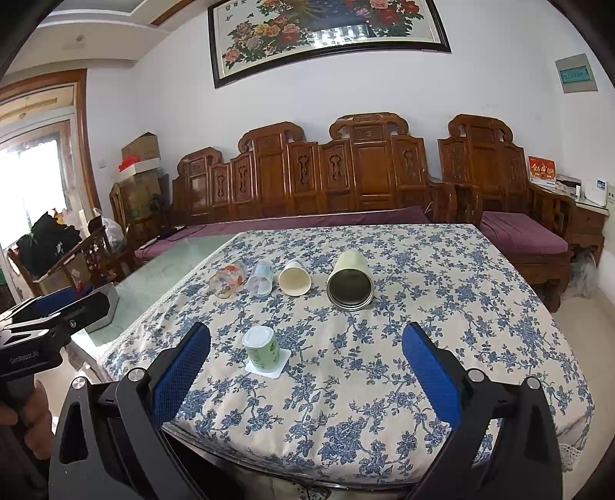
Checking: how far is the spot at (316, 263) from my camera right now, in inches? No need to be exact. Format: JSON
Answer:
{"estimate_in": 26}
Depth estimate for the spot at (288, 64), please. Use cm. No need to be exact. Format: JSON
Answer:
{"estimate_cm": 128}
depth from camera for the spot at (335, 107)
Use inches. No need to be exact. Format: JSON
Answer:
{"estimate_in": 54}
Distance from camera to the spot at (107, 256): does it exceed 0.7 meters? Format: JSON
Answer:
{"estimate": true}
